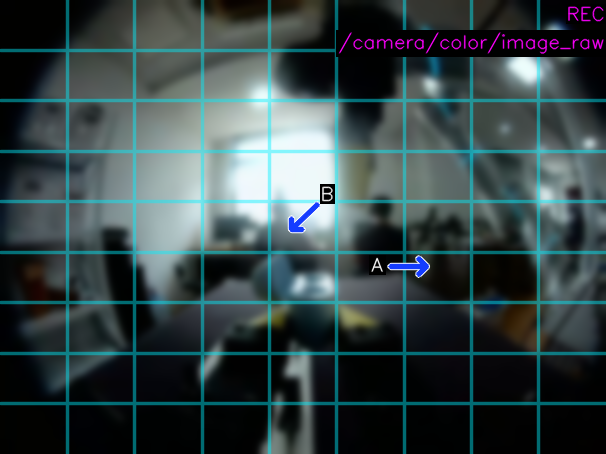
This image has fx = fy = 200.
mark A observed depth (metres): 2.10
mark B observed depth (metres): 1.82
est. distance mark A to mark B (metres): 1.66
